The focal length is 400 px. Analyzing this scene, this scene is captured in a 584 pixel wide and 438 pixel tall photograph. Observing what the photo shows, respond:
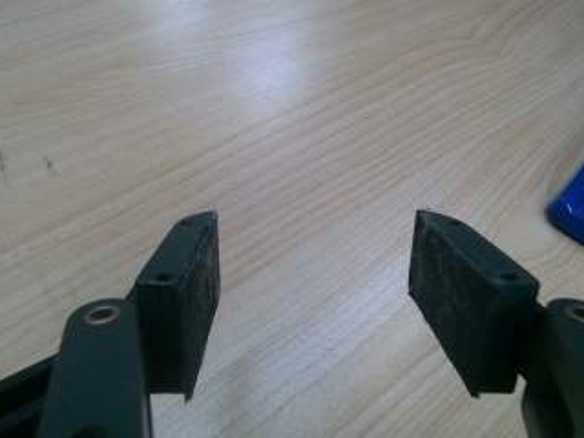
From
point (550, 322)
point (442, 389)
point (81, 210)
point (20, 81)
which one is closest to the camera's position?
point (550, 322)

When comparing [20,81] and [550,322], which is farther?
[20,81]

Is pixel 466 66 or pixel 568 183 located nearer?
pixel 568 183

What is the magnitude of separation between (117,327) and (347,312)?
0.355 ft

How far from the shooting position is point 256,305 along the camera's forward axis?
15.7cm

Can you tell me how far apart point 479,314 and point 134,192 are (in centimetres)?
16.2

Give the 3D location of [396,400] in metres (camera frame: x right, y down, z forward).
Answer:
(0.036, 0.063, 0.138)

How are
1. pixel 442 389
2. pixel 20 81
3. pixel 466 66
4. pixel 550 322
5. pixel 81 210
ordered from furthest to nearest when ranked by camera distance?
1. pixel 466 66
2. pixel 20 81
3. pixel 81 210
4. pixel 442 389
5. pixel 550 322

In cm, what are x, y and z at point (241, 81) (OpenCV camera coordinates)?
(-3.2, -8.7, 24.7)

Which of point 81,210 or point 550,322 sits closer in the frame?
point 550,322

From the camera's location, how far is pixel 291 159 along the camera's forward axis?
0.207 meters

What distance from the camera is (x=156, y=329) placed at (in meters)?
0.071

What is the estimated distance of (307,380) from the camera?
5.54 inches

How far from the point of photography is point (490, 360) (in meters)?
0.075

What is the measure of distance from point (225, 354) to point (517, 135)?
0.644ft

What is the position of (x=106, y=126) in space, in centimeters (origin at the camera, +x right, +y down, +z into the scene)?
(-10.4, -5.2, 21.6)

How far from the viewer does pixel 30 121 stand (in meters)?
0.216

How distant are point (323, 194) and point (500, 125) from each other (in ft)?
0.388

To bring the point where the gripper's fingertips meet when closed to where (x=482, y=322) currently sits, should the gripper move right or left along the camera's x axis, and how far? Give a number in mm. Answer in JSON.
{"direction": "right", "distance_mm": 30}

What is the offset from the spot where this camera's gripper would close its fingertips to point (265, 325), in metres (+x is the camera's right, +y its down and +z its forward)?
(-0.015, 0.035, 0.039)

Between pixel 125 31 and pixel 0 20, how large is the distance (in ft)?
0.318

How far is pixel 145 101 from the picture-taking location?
9.10 inches

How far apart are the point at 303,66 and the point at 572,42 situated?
0.641 ft

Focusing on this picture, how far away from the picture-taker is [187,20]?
289mm

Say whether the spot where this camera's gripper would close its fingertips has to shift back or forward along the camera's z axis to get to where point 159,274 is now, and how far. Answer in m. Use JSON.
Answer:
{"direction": "back", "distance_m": 0.040}

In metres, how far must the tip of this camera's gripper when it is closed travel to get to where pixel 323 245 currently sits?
0.064

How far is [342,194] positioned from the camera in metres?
0.194
